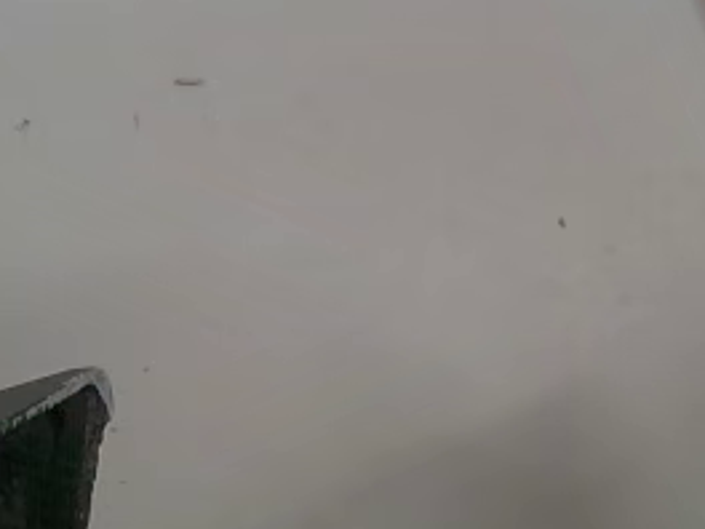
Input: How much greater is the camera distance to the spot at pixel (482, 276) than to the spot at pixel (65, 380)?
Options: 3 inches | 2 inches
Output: 3 inches
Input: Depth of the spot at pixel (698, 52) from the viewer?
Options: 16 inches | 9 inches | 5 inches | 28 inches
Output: 9 inches
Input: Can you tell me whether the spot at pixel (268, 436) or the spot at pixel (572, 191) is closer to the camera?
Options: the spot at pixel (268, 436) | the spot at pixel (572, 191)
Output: the spot at pixel (268, 436)
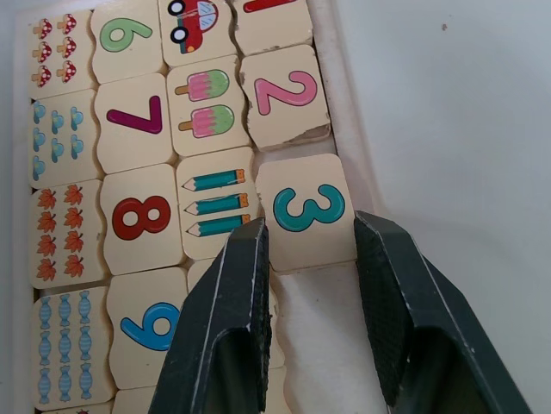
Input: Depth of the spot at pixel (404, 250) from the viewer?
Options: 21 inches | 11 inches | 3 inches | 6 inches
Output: 3 inches
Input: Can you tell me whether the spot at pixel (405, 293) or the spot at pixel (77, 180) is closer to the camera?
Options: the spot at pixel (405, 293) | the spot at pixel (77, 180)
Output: the spot at pixel (405, 293)
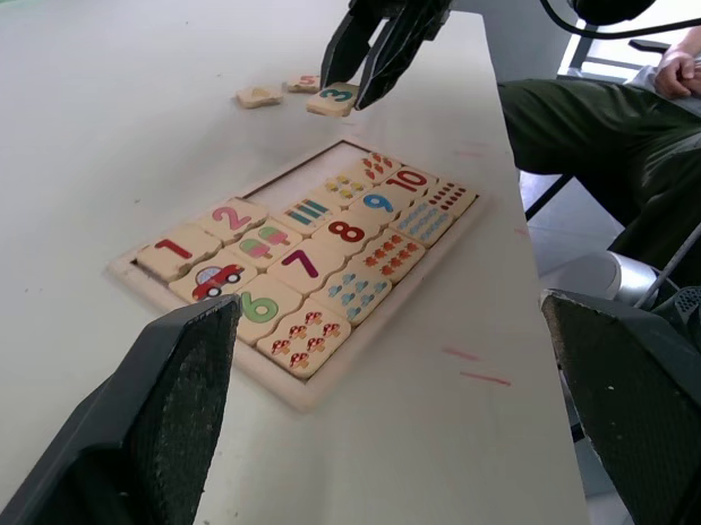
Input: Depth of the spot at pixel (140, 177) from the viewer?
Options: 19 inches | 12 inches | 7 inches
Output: 12 inches
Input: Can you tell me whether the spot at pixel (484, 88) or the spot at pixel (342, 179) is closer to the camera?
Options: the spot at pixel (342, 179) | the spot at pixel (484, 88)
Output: the spot at pixel (342, 179)
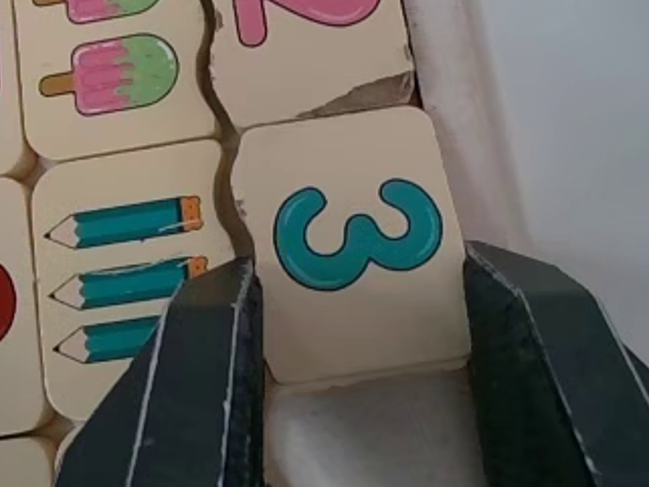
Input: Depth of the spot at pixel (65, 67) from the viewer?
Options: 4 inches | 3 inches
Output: 4 inches
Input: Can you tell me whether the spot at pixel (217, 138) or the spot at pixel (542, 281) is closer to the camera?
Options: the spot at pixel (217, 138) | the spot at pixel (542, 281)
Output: the spot at pixel (542, 281)
